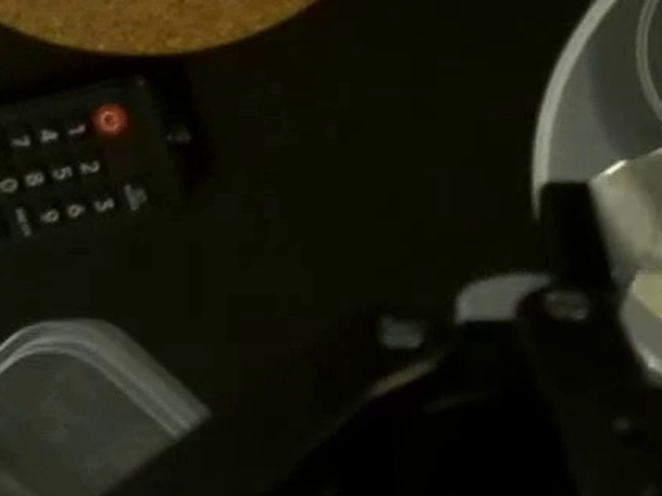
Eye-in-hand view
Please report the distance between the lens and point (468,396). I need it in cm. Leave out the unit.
12.1
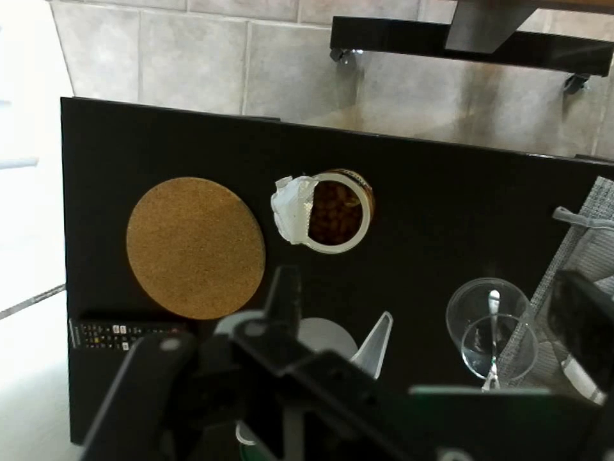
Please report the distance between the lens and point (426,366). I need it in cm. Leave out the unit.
56.8
